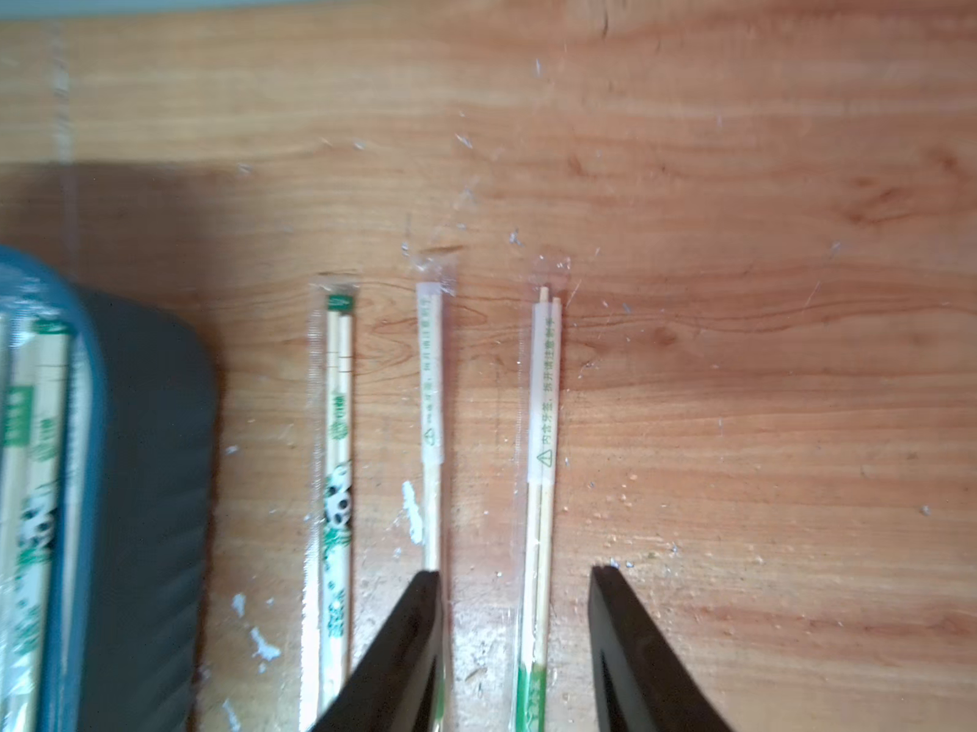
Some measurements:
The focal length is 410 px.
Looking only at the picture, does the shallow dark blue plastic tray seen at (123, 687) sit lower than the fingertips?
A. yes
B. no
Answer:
A.
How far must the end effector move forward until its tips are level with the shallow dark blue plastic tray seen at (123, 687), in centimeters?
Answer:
1.7 cm
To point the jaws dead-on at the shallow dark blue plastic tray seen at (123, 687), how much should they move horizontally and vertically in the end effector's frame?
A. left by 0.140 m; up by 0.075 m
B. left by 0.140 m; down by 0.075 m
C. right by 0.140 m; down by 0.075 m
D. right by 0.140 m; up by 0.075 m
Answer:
B.
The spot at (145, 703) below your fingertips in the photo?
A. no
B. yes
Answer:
B.
